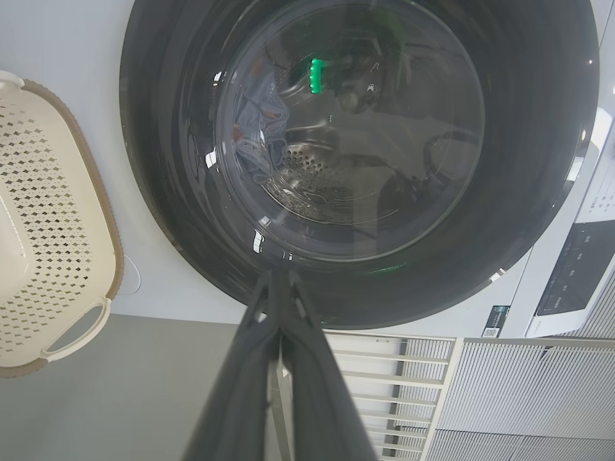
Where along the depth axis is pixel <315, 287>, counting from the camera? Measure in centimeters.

40.2

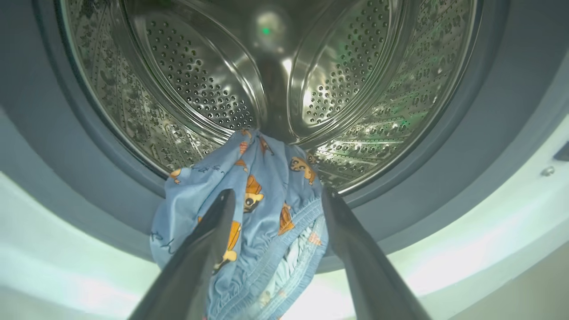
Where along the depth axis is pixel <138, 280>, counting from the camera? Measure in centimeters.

17.7

